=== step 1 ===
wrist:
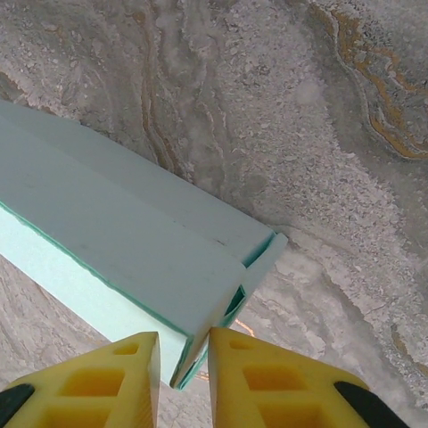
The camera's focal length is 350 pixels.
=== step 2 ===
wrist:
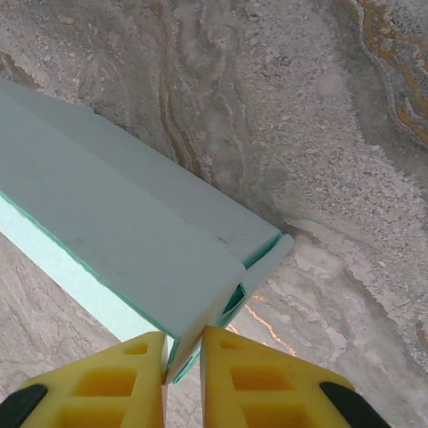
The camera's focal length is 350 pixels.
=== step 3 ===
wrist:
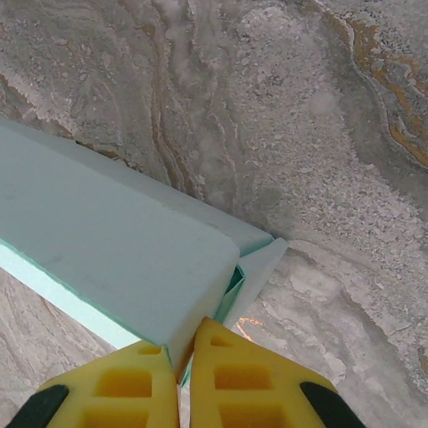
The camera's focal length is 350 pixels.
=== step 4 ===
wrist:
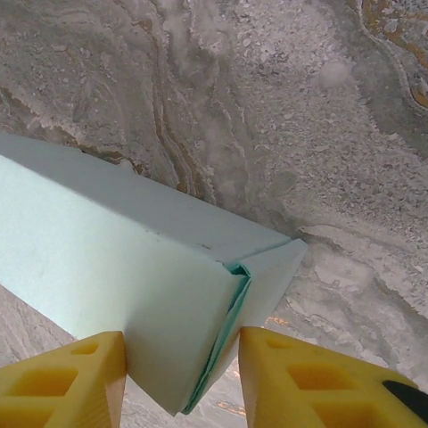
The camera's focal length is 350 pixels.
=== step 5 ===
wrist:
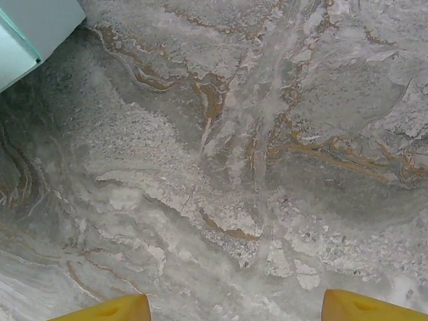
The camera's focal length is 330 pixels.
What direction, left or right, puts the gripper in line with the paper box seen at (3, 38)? left
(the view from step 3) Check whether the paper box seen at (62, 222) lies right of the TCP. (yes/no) No.
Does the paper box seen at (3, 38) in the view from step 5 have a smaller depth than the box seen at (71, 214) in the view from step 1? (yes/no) No.
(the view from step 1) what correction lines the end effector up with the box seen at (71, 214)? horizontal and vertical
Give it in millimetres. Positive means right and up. (-36, 24)
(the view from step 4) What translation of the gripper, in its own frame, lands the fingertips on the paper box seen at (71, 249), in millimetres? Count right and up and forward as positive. (-33, 19, 19)
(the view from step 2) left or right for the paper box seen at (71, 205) left
